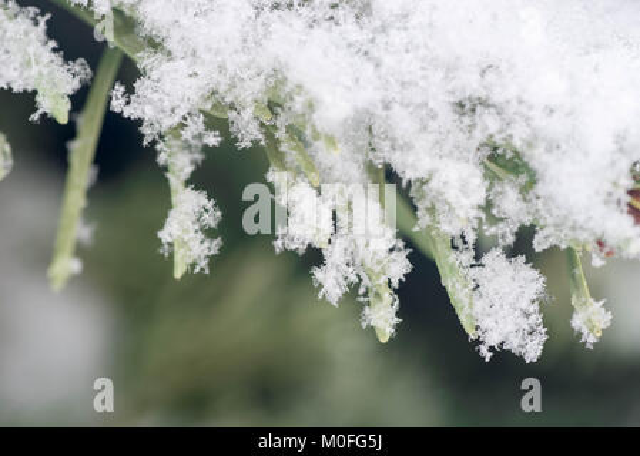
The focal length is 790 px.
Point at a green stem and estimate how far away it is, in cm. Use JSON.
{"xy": [80, 168], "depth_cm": 5.1}
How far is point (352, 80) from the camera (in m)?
0.06
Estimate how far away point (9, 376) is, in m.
0.07
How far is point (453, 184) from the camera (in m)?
0.06
